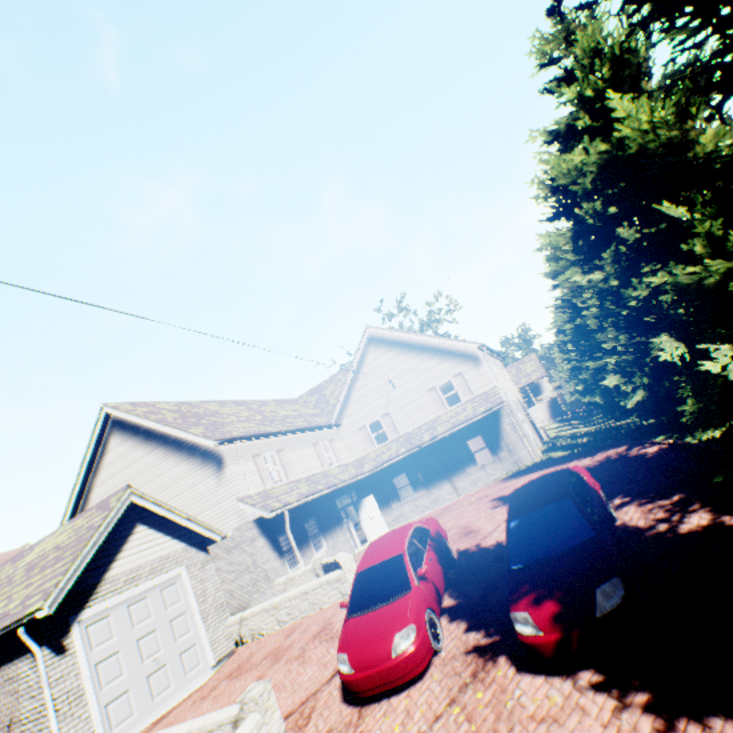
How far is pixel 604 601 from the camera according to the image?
5.91 metres

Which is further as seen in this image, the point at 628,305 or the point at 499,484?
the point at 499,484

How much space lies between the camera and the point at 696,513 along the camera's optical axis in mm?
7812

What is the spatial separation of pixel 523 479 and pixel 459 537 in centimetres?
564

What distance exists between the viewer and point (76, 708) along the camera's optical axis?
10.2 metres

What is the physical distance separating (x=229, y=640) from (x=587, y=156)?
54.5 ft

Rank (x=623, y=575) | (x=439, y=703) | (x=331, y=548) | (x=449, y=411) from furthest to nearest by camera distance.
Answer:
(x=449, y=411)
(x=331, y=548)
(x=439, y=703)
(x=623, y=575)

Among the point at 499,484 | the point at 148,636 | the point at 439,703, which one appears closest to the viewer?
the point at 439,703

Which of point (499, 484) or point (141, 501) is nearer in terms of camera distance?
point (141, 501)

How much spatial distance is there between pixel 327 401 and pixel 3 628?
2089cm

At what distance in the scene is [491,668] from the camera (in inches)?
277

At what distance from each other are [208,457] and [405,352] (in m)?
12.5

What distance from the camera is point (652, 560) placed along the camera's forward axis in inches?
286

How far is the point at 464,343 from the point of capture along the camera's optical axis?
23.7 meters

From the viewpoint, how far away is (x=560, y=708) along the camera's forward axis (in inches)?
221

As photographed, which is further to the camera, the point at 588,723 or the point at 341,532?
the point at 341,532

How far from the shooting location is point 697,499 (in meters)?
8.21

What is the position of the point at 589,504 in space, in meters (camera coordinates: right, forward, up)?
(4.12, 7.76, -2.55)

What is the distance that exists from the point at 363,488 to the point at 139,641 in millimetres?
15296

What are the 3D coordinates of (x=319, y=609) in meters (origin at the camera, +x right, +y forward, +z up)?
(-1.38, 12.99, -7.26)

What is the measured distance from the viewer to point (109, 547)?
12501 millimetres

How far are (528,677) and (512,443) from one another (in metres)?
17.2

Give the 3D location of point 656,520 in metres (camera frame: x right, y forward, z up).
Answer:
(5.74, 8.28, -3.05)
